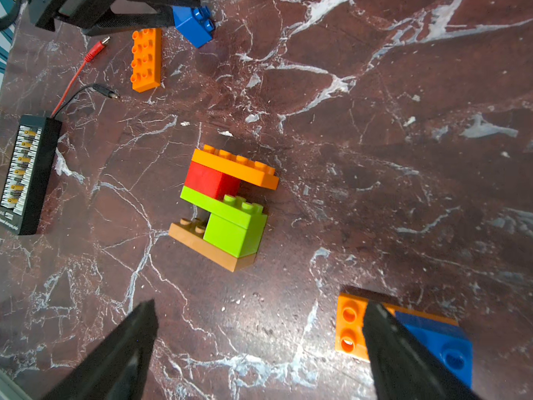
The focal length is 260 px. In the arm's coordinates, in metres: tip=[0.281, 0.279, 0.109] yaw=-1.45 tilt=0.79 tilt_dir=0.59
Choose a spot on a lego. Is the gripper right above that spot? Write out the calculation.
Lego: pixel (252, 171)
Where the gripper would land: (315, 275)
Offset right in the picture: about -0.034 m
Offset up in the picture: about 0.067 m
Picture right, in the arm's axes = (cos(yaw), sin(yaw)) = (cos(-1.45), sin(-1.45)) = (0.121, -0.993)
Picture up, in the arm's axes = (-sin(yaw), cos(yaw)) = (0.993, 0.121)
Move = offset right * picture right + offset up * picture up = -0.034 * (0.121, -0.993) + 0.067 * (0.993, 0.121) = (0.062, 0.042) m
Goal = tip + move = (0.281, 0.279) + (0.062, 0.042) = (0.343, 0.321) m
Length of the move = sqrt(0.062^2 + 0.042^2) = 0.075 m
Lined up (within 0.02 m)? 0.075 >= 0.02, so no
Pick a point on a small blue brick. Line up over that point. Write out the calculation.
Small blue brick: pixel (194, 24)
Where the gripper would land: (315, 275)
Offset right in the picture: about -0.094 m
Offset up in the picture: about 0.199 m
Picture right, in the arm's axes = (cos(yaw), sin(yaw)) = (cos(-1.45), sin(-1.45)) = (0.121, -0.993)
Picture up, in the arm's axes = (-sin(yaw), cos(yaw)) = (0.993, 0.121)
Move = offset right * picture right + offset up * picture up = -0.094 * (0.121, -0.993) + 0.199 * (0.993, 0.121) = (0.186, 0.117) m
Goal = tip + move = (0.281, 0.279) + (0.186, 0.117) = (0.467, 0.396) m
Length of the move = sqrt(0.186^2 + 0.117^2) = 0.220 m
Lined up before moving (within 0.02 m)? 0.220 >= 0.02, so no
